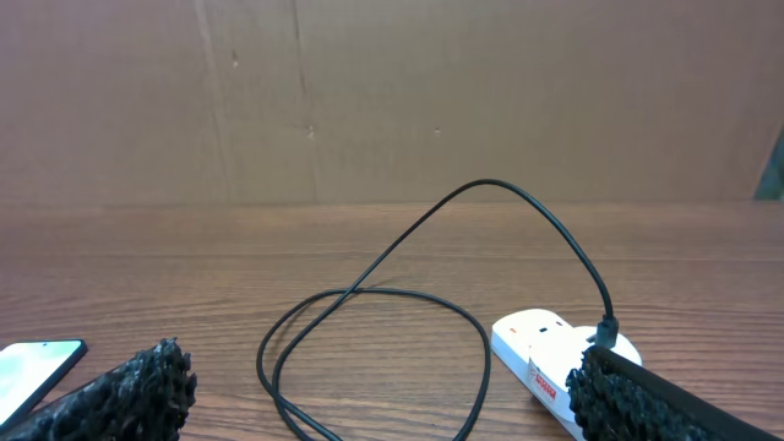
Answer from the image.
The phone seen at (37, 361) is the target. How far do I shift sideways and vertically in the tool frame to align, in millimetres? 307 mm to the left, 185 mm down
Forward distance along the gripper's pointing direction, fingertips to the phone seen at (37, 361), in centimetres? 18.6 cm
